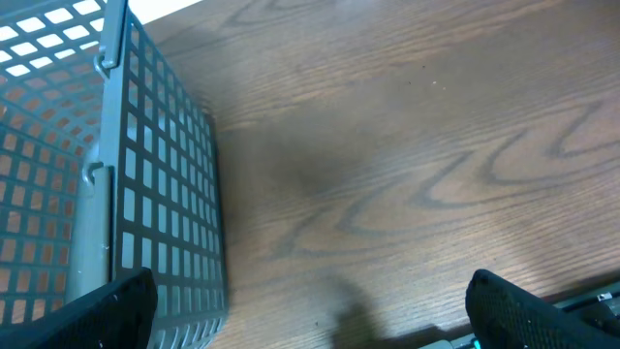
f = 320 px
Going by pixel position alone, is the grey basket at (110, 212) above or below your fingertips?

above

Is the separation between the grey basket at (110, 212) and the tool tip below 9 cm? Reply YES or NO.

NO

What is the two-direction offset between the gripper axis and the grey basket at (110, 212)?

left 12.7 cm and down 3.6 cm

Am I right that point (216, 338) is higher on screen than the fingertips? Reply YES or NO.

NO

